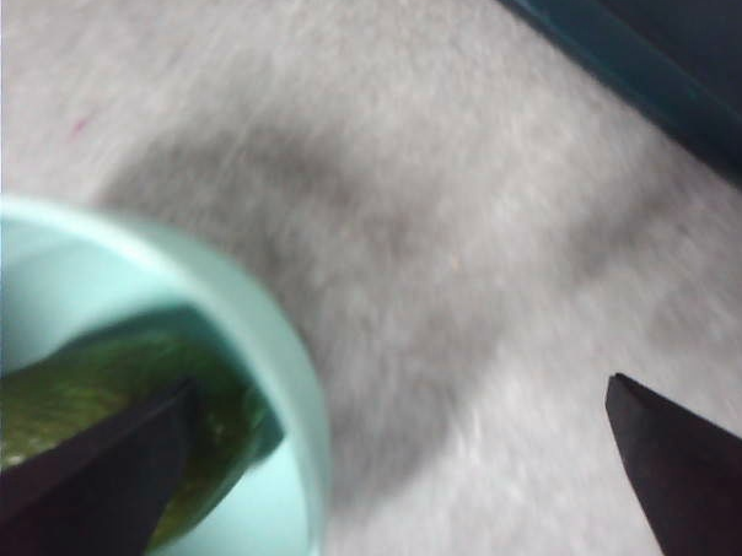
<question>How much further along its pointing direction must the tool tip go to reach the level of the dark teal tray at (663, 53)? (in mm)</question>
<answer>About 31 mm.</answer>
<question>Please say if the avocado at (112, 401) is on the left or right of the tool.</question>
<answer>Left.</answer>
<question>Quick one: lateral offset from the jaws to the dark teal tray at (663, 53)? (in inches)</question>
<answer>2.3 in to the right.</answer>
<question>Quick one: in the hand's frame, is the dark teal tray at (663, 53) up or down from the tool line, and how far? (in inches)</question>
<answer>2.8 in up.</answer>
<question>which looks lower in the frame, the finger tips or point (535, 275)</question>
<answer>The finger tips.</answer>
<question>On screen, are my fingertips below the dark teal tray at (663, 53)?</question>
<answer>Yes.</answer>
